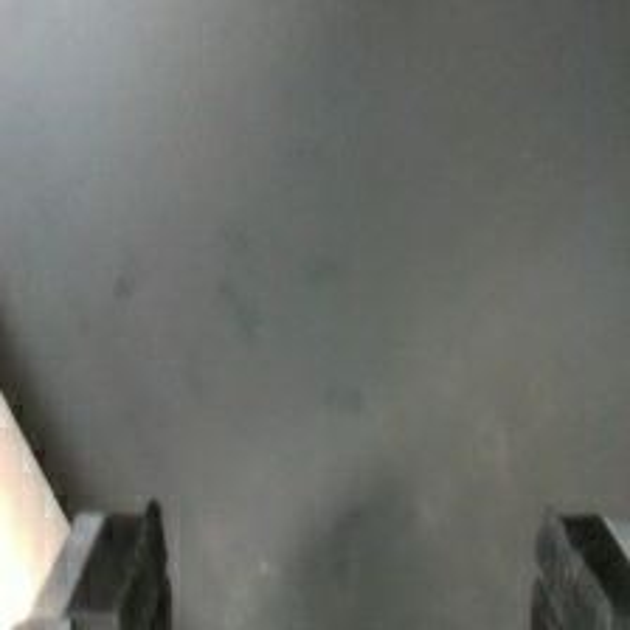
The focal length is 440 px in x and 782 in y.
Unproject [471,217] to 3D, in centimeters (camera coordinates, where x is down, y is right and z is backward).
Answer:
(-1.7, 5.1, -14.8)

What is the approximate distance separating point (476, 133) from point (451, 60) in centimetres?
1.6

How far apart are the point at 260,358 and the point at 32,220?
8.3cm

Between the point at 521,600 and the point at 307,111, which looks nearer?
the point at 307,111

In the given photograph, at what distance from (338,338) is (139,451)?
0.08 meters

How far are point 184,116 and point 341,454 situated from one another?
0.292 feet

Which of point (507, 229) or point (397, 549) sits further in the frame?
point (397, 549)

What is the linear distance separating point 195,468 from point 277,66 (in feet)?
0.30

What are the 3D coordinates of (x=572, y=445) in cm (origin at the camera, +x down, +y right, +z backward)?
(2.9, 9.4, -16.6)

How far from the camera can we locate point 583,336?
0.16 m

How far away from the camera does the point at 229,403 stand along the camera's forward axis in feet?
0.55

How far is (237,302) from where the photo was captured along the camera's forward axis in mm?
159

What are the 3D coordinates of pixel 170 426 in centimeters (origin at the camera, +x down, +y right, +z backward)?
(2.5, -5.7, -17.1)

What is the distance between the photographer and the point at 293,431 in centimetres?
17.0

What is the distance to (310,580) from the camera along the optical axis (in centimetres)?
18.6

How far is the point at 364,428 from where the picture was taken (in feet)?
0.55

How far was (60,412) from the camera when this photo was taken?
172 millimetres

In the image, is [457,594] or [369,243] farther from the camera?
[457,594]

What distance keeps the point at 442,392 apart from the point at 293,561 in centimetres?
7.2

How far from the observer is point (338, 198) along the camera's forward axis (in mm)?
149

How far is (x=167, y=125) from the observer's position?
145mm
